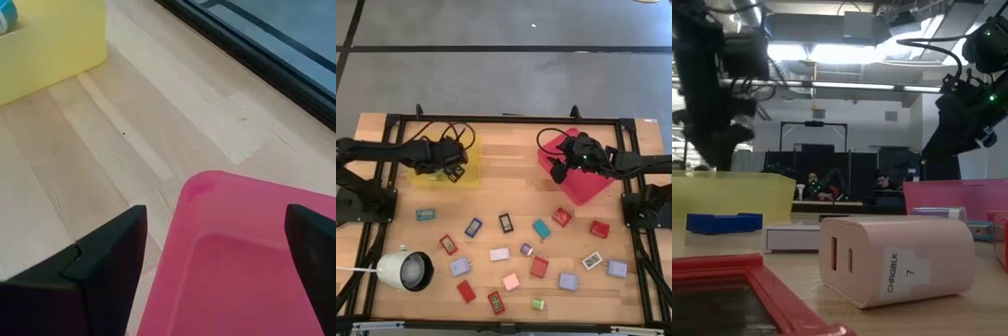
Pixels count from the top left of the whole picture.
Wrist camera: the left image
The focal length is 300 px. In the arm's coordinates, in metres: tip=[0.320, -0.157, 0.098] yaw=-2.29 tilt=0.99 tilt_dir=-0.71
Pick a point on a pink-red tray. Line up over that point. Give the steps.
Pink-red tray: at (269, 252)
Spot straight below the gripper: (208, 295)
Error right in the picture ≈ 0.044 m
Error up in the picture ≈ 0.030 m
Picture right, in the arm's axes = (cos(yaw), sin(yaw)) = (cos(-2.29), sin(-2.29)) = (-0.659, -0.752)
Picture up, in the arm's axes = (-sin(yaw), cos(yaw)) = (0.752, -0.659)
Move = error right × picture right + error up × picture up = 0.044 × (-0.659, -0.752) + 0.030 × (0.752, -0.659) = (-0.006, -0.053) m
Goal = tip + move = (0.320, -0.157) + (-0.006, -0.053) = (0.314, -0.210) m
Length of the move = √((-0.006)² + (-0.053)²) = 0.053 m
Lined up before the move (within 0.02 m)? 0.053 ≥ 0.02, so no
